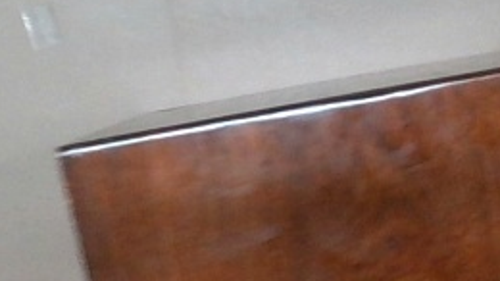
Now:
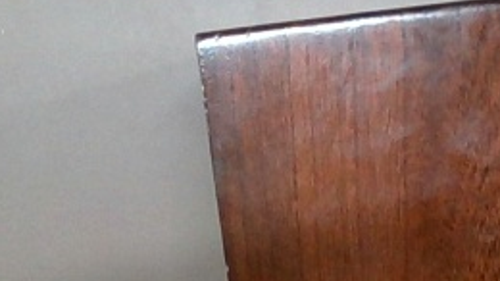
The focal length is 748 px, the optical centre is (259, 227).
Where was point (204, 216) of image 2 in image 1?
hidden
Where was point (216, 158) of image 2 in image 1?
[87, 266]
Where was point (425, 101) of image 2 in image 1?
[290, 201]
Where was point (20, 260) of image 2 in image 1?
out of view
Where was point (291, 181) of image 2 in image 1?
out of view
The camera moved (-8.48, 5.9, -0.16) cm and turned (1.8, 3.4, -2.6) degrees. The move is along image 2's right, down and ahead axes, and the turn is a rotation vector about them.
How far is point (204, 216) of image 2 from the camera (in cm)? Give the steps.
Same point in image 1: hidden, so can't triangulate
Depth ≈ 57.1 cm
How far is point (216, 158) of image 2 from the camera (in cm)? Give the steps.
Same point in image 1: (87, 266)
Lens distortion: small
With the camera's turn undone = (87, 266) rotated by (-1.8, -3.4, 2.6) degrees = (37, 281)
Parallax in x = 37 − 216 = -179 px
Pixels from centre = 37 − 259 = -222 px
Depth = (focal length × move right − pixels from centre × move ahead) ÷ parallax = (748 × (-8.48) − (-222) × (-0.16)) ÷ (-179) = (-6343.04 − 35.52) ÷ (-179) = -6378.56 ÷ (-179) = 35.6 cm
